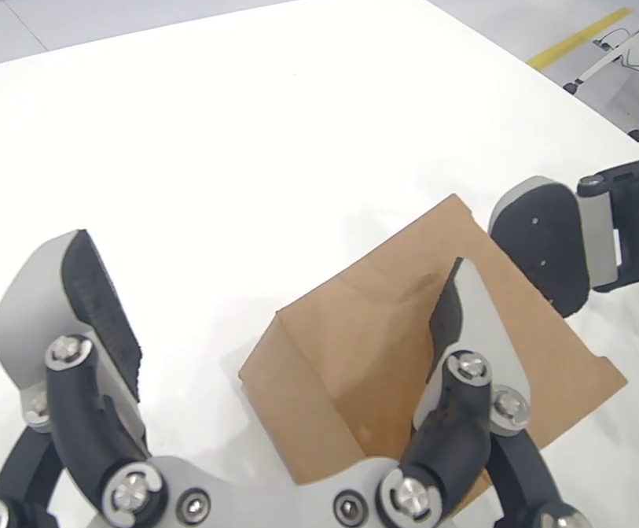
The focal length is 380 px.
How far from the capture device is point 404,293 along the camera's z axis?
13.5cm

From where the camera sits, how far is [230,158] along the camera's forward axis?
0.29 m

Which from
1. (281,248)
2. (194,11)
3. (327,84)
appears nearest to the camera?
(281,248)

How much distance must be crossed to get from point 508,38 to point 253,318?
2.85 meters

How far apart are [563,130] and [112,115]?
19.44 inches

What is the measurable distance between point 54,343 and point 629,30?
186.73 inches

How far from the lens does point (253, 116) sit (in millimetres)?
325

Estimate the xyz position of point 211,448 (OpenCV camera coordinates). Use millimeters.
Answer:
(-54, 92, 185)

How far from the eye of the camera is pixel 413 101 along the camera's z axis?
1.345ft

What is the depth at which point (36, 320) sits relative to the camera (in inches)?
3.04

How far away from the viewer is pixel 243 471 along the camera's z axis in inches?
7.27

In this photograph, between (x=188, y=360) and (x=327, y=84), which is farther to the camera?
(x=327, y=84)

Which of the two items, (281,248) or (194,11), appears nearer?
(281,248)

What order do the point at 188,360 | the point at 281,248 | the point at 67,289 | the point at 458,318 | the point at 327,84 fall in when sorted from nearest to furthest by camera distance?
the point at 67,289 → the point at 458,318 → the point at 188,360 → the point at 281,248 → the point at 327,84

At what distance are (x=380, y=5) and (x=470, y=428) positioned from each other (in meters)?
0.60

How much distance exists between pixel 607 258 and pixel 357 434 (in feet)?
0.38

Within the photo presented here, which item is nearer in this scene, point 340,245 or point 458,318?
point 458,318

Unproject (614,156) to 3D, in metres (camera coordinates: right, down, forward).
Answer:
(0.349, -0.127, 0.468)

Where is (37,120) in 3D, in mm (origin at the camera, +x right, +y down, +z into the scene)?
(-215, -109, 253)

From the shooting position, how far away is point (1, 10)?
4.019ft

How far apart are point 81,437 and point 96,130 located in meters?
0.27

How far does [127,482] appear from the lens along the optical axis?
5.5 centimetres

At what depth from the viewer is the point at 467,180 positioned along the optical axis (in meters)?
0.36
